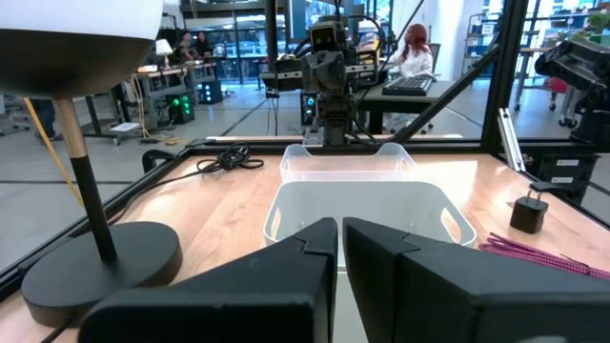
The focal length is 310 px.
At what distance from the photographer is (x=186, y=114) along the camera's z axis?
421.5cm

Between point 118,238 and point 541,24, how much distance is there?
5016 millimetres

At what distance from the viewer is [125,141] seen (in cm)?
377.5

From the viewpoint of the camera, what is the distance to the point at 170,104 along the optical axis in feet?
13.52

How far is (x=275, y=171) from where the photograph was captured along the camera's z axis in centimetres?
65.8

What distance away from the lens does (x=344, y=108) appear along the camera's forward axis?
697 millimetres

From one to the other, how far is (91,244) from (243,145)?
1.487 feet

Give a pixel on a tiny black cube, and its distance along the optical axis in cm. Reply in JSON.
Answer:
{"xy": [527, 211], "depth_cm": 41.3}

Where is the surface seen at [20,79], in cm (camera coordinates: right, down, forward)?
(-21.6, -7.2, 23.0)

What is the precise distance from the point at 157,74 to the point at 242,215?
13.507ft

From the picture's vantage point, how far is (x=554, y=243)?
396 mm

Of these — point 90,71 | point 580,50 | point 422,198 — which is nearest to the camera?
point 90,71

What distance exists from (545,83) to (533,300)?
5.14 m

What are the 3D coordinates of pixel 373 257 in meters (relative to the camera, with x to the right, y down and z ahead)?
(0.015, 0.019, 0.070)

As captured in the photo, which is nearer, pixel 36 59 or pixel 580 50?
pixel 36 59

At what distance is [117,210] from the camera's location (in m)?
0.51

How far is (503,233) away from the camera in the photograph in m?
0.42

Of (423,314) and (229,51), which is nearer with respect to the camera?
(423,314)
